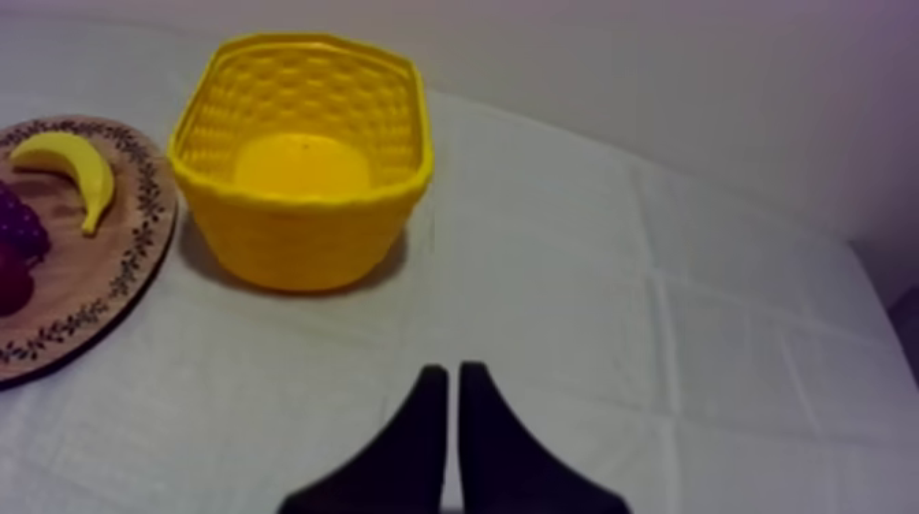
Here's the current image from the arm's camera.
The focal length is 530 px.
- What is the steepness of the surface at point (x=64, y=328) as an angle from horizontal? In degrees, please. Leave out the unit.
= 6
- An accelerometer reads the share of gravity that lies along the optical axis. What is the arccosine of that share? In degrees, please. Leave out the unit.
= 45
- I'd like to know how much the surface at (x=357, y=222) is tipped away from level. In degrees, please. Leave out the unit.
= 81
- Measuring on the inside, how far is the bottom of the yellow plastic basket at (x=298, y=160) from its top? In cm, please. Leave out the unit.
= 10.6
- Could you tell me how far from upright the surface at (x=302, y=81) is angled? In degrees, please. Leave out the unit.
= 10
